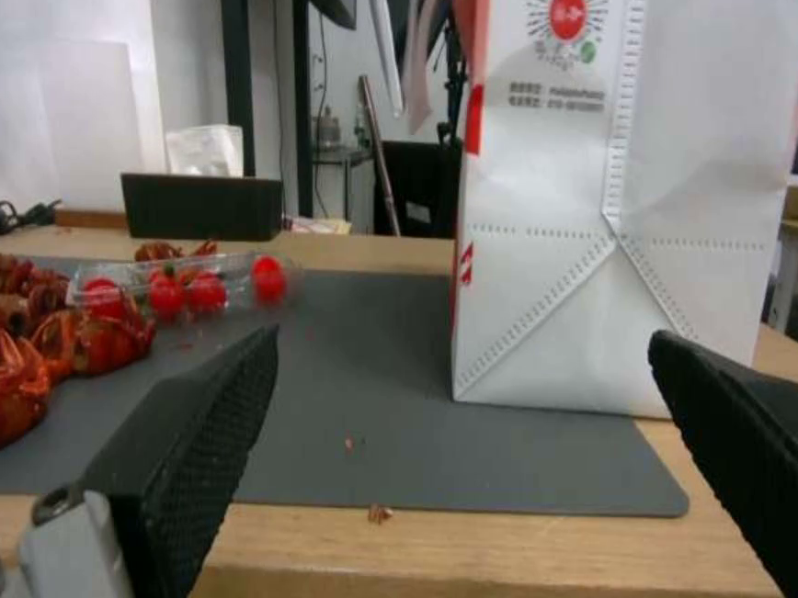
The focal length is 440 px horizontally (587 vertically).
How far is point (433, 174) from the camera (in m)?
2.577
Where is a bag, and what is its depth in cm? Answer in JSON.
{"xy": [625, 218], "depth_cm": 27.8}
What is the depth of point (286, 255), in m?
0.662
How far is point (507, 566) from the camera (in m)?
0.193
